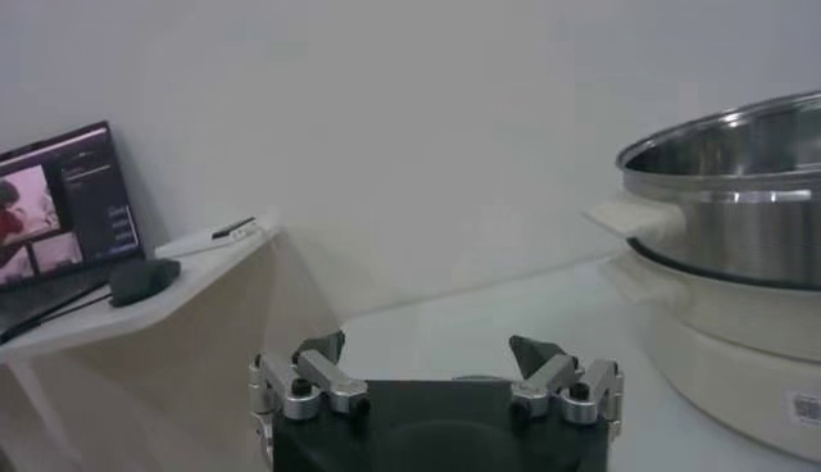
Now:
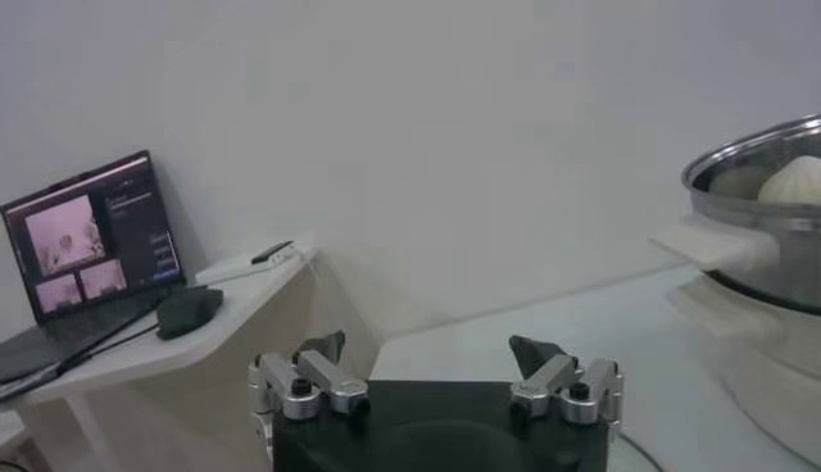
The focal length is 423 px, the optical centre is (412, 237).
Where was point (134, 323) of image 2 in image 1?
[87, 294]
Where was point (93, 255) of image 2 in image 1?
[46, 228]
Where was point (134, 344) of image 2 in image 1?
[85, 312]
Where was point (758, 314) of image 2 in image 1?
[671, 281]
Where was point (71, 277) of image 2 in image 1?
[22, 250]
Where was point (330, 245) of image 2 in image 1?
[293, 223]
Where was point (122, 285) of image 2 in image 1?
[77, 259]
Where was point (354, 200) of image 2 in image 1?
[318, 179]
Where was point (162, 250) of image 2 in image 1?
[120, 224]
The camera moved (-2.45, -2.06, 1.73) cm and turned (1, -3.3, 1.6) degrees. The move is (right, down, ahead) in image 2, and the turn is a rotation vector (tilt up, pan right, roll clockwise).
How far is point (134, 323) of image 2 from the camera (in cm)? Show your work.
In image 1: (87, 294)
Lens distortion: small
Corrected for the turn = (87, 294) rotated by (-1, 3.3, -1.6) degrees = (125, 307)
Shift in y = 307 - 323 = -16 px
Pixels from centre = 307 - 237 = 70 px
Depth = (focal length * move down - pixels from centre * move ahead) / shift = (423 * (-2.06) - 70 * 1.73) / (-16) = (-871.38 - 121.1) / (-16) = -992.48 / (-16) = 62.0 cm
